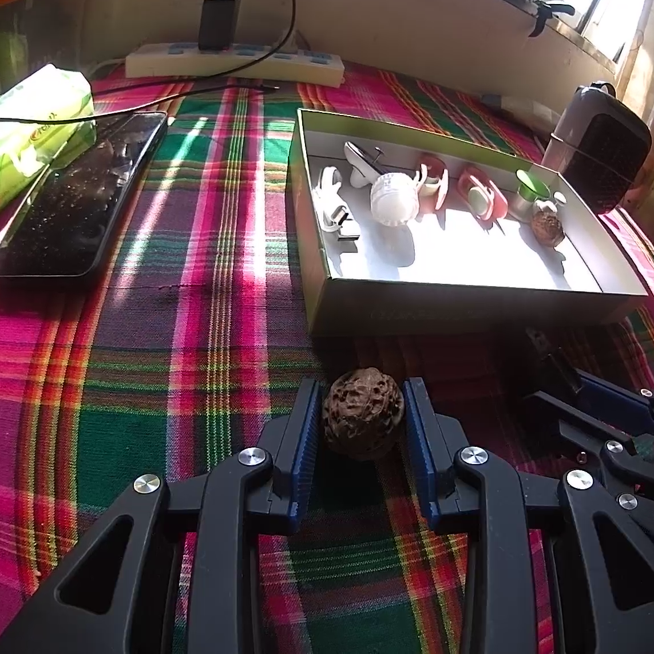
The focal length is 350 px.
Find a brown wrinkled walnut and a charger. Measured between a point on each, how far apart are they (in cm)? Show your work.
Brown wrinkled walnut: at (362, 414), depth ~ 10.5 cm
Charger: at (218, 24), depth ~ 27.5 cm
Gap across the image ~ 37.1 cm
Depth gap = 27.5 - 10.5 = 17.0 cm
Total distance = sqrt(gap across the image**2 + depth gap**2) = sqrt(37.1**2 + 17.0**2) = 40.8 cm
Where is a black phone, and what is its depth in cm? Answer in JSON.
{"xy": [74, 208], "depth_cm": 13.6}
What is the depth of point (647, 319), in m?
0.249
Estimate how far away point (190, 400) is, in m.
0.115
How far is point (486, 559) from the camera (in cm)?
4.7
